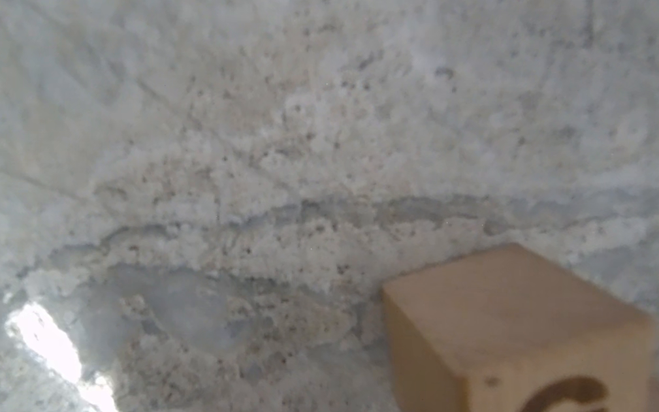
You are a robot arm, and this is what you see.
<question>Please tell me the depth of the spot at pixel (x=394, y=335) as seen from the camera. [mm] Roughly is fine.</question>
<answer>The depth is 89 mm.</answer>
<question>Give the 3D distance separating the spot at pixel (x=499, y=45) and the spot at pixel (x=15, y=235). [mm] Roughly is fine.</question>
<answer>Close to 90 mm.</answer>
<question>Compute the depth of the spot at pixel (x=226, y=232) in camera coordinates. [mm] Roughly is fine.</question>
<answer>It's roughly 79 mm from the lens.</answer>
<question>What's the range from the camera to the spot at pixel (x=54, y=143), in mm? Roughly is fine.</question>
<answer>It's roughly 66 mm from the lens.</answer>
